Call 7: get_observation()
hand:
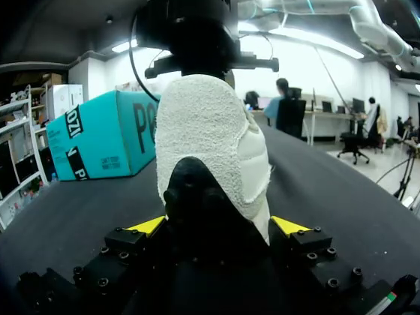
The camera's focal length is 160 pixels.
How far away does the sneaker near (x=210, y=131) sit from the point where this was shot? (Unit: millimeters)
82
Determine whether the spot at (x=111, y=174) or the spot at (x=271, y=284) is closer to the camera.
spot at (x=271, y=284)
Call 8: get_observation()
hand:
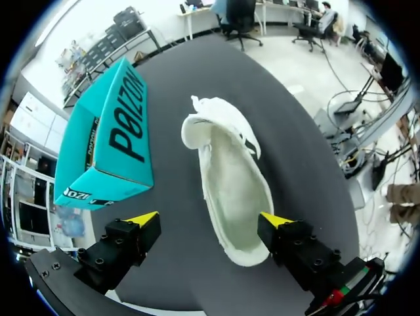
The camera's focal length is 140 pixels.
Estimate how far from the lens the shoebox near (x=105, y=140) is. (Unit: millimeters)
178
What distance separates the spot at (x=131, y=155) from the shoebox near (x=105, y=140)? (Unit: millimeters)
69
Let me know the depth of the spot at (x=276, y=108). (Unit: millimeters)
282
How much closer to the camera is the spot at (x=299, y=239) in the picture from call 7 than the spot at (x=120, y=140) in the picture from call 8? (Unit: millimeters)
157
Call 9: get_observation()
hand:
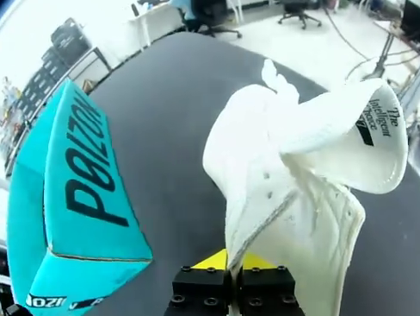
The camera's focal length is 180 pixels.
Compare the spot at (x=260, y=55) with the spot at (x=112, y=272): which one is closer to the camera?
spot at (x=112, y=272)
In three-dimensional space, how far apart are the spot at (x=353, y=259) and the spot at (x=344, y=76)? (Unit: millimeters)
1808
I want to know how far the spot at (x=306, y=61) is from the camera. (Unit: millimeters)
1454
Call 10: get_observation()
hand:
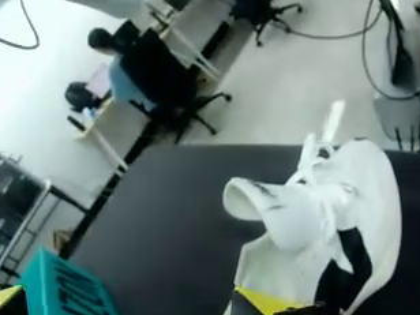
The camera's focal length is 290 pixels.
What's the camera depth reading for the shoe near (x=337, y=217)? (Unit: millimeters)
210
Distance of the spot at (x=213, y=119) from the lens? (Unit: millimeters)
2533
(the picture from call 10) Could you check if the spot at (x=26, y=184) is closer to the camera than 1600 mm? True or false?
False.
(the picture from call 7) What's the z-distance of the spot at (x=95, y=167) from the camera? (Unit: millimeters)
262
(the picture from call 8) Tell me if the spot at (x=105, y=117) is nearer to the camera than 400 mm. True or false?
True.
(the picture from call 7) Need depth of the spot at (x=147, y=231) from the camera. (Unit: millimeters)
81
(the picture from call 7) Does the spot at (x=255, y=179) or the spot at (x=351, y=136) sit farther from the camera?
spot at (x=351, y=136)
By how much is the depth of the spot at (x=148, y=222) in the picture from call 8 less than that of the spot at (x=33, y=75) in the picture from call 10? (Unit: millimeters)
2444
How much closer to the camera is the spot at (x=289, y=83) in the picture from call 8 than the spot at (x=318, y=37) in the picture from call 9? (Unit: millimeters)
493
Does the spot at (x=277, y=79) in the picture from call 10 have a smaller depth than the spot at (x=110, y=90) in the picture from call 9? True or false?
False.
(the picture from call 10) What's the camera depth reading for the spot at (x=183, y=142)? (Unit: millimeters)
2630
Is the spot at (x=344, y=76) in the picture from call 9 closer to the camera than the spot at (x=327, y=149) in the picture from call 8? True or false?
False.
